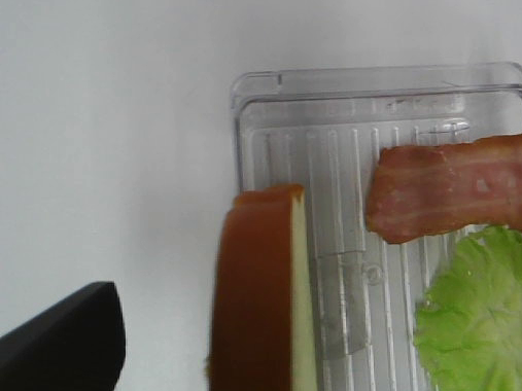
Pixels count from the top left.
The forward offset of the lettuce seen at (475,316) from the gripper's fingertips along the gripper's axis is 0.108 metres.
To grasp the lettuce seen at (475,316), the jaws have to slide right.
